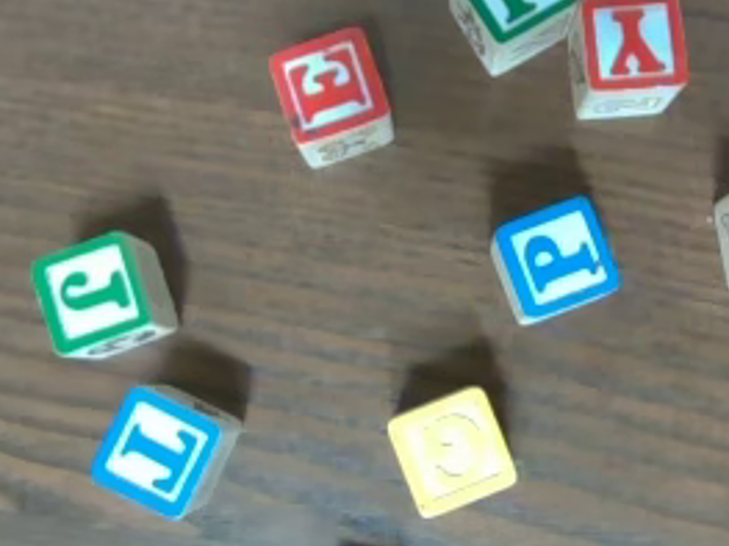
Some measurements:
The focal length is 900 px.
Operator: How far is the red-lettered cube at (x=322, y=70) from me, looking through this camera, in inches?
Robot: The depth is 10.7 inches.
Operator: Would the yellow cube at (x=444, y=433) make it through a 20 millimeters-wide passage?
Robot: Nope.
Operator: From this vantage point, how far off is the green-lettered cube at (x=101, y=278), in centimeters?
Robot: I'd say 26.6 centimeters.
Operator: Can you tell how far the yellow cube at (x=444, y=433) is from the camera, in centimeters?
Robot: Depth: 26.2 centimeters.
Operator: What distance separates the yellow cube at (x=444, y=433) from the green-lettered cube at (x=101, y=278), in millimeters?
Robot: About 111 millimeters, straight-line.
